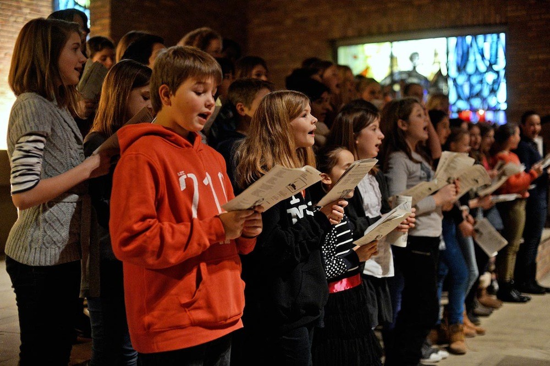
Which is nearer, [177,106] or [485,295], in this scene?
[177,106]

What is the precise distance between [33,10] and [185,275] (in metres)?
6.16

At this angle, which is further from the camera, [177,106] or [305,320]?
[305,320]

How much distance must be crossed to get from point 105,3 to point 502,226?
208 inches

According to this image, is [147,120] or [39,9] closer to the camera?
[147,120]

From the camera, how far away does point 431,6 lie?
9.67 m

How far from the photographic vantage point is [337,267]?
118 inches

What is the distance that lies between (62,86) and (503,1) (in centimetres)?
833

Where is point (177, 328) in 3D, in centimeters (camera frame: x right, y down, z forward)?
(-27, 41, 184)

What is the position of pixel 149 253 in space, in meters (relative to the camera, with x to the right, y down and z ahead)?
(-0.34, 0.19, 1.78)

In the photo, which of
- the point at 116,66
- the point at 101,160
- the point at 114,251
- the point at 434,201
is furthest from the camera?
the point at 434,201

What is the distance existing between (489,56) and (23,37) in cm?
839

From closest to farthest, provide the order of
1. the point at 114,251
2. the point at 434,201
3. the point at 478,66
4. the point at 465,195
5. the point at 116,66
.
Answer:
the point at 114,251
the point at 116,66
the point at 434,201
the point at 465,195
the point at 478,66

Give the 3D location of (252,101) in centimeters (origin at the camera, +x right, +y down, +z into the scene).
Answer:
(-11, -41, 332)

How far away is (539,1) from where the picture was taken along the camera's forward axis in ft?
29.7

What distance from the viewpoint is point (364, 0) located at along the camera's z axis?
1021 cm

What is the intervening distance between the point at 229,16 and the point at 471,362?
7.53 meters

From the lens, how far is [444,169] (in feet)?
12.4

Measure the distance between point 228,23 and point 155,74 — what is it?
8.75 meters

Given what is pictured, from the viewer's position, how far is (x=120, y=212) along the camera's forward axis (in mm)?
1809

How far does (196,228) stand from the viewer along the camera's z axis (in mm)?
1830

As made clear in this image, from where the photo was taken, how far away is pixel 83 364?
10.1 feet

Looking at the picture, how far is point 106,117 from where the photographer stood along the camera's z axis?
2.53 meters
